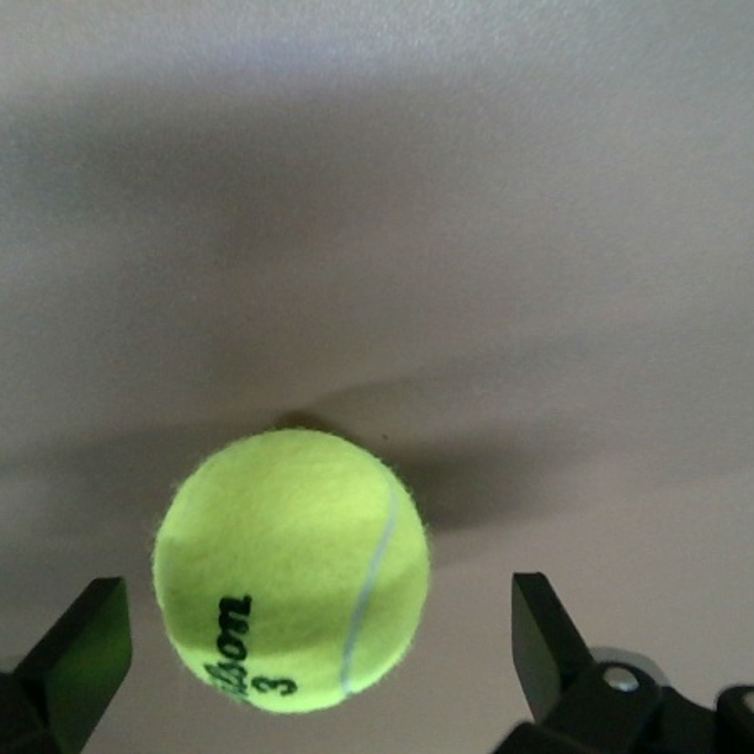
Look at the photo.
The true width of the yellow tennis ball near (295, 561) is 6.5 centimeters.
